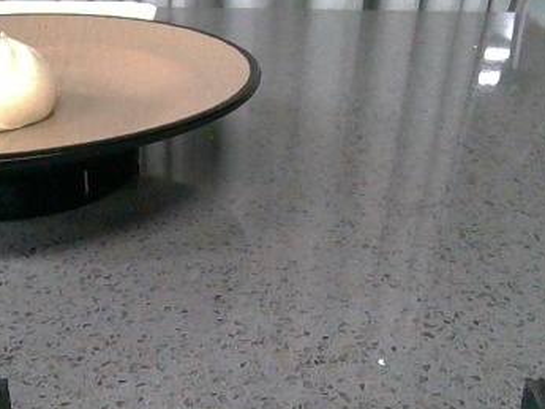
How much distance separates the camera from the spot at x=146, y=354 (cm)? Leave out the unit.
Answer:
17.9
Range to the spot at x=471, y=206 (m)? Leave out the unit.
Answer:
0.289
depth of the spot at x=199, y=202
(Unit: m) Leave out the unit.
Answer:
0.273
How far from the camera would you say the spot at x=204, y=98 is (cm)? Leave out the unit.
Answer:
27.4
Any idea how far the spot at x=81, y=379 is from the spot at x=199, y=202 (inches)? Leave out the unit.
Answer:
4.7
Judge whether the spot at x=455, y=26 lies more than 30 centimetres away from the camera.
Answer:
yes
